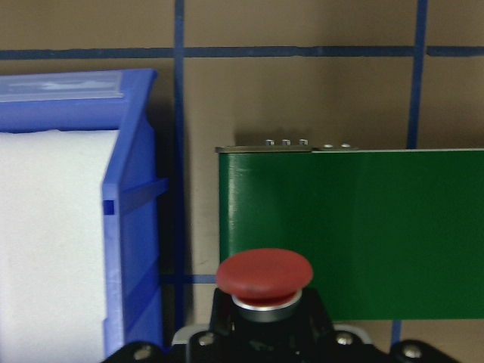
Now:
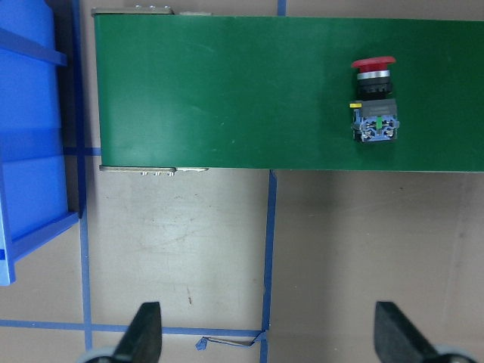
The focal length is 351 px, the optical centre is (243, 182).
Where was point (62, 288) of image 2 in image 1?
out of view
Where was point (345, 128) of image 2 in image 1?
out of view
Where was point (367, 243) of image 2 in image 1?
out of view
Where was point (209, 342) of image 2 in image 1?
out of view
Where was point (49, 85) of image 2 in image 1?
[152, 217]
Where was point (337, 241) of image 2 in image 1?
out of view
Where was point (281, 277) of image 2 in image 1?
out of view
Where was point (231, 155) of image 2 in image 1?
[377, 308]
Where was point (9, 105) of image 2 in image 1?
[128, 270]
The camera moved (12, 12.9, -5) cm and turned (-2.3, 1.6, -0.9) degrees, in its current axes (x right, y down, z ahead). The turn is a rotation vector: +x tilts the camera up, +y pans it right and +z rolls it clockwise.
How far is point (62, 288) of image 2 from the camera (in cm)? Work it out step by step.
In image 1: out of view, so can't triangulate
Depth by eye: about 46.7 cm
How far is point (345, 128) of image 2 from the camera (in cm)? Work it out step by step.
In image 1: out of view, so can't triangulate
Depth by eye: about 36.2 cm
